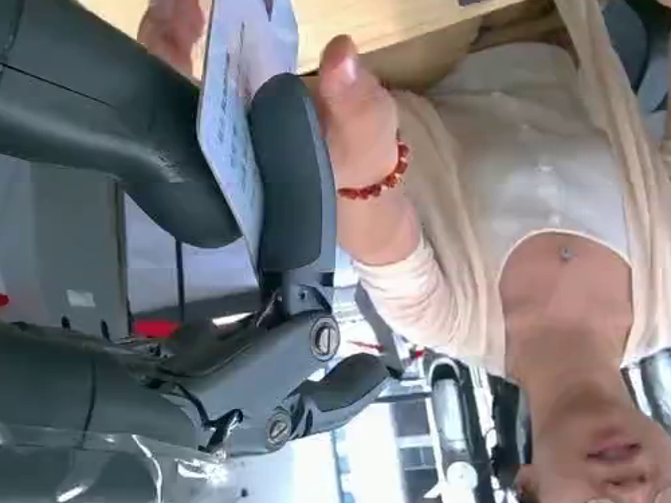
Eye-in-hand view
Estimate how far from the lens the spot at pixel (507, 67) is. Answer in inches. Number only.
31.0
Tell me the distance from the viewpoint to the spot at pixel (536, 285). Answer in inches. Number only.
26.5
Work out how far the spot at pixel (505, 142) is from the camera's viewpoint. Answer in inches. Number only.
28.6
how far away is the spot at pixel (501, 462) from the camera in this shot
Answer in inches. Number only.
70.2
depth of the spot at pixel (455, 374)
Answer in inches. Number only.
72.2
Depth to the spot at pixel (47, 270), please. Answer in inches. Number only.
39.4
